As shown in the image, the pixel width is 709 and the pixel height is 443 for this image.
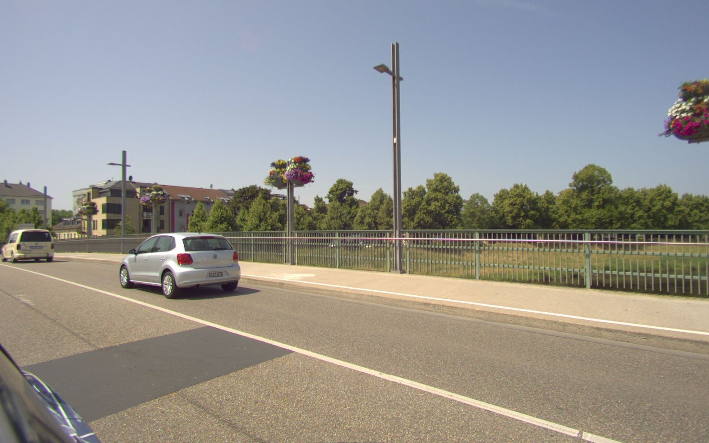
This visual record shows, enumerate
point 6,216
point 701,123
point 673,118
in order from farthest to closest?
point 6,216
point 673,118
point 701,123

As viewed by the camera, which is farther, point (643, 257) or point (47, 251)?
point (47, 251)

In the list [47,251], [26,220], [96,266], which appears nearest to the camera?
[96,266]

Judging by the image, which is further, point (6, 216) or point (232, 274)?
point (6, 216)

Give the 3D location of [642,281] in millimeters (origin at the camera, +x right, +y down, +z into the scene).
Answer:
(5943, 1210, 7467)

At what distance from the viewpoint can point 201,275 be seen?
24.6 feet

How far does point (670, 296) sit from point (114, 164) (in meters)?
29.1

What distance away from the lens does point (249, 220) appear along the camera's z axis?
6050 cm

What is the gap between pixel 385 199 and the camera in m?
78.3

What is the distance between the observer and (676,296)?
7.29 m

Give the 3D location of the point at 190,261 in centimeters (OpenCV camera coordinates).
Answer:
(-326, 82, 758)

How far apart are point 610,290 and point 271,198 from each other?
219ft

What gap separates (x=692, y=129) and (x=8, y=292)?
15.2 meters

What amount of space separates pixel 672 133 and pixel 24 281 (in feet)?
56.6

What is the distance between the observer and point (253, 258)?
8603mm

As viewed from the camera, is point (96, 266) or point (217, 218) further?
point (217, 218)

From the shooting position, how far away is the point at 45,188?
39.8 m

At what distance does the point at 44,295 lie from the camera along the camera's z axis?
857 centimetres

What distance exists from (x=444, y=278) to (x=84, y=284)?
34.4 feet

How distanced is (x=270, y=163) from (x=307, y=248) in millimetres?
3799

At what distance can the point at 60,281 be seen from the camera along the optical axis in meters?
11.5

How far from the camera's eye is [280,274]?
38.6 ft

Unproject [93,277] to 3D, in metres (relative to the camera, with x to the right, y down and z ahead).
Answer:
(-8.61, 1.89, 12.40)
